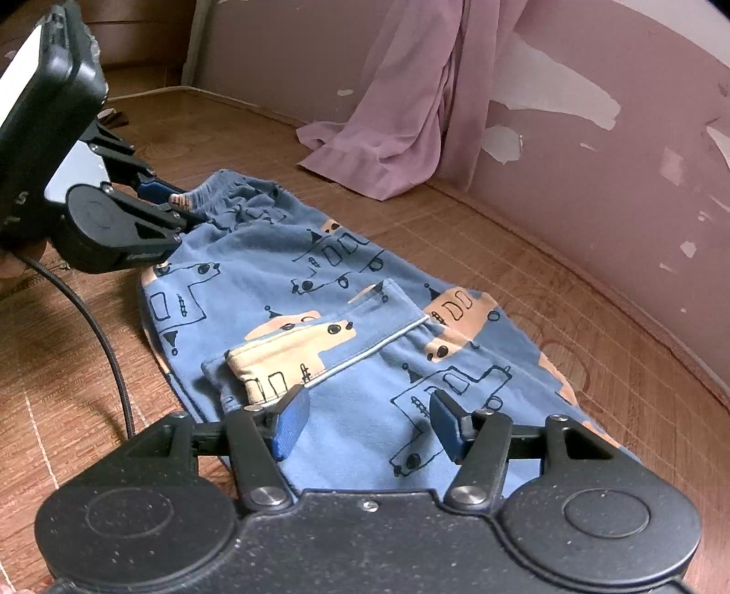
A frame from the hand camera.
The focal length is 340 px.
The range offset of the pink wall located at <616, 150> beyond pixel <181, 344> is 193 mm.
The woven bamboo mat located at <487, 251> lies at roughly 404 mm from the camera.
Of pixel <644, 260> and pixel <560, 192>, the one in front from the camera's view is pixel <644, 260>.
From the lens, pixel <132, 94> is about 754 mm away.
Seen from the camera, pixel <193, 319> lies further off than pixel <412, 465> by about 50 mm.
